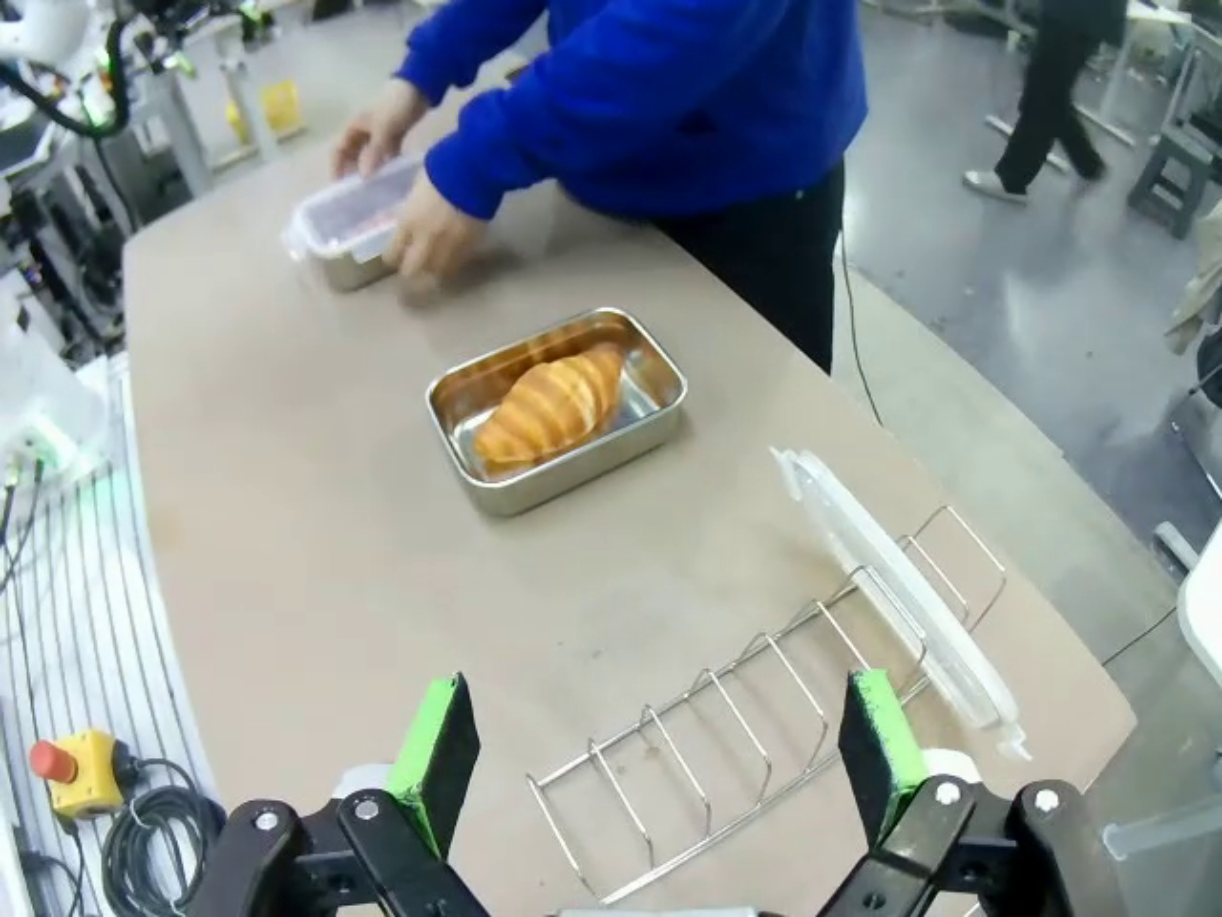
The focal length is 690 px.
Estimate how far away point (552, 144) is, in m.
0.53
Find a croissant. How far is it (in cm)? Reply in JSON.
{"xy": [562, 400], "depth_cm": 54.3}
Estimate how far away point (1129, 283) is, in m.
1.98
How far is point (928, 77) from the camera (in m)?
2.90
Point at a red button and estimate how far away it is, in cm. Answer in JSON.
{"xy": [52, 763], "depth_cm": 44.4}
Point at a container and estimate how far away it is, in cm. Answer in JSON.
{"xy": [464, 392], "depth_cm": 55.7}
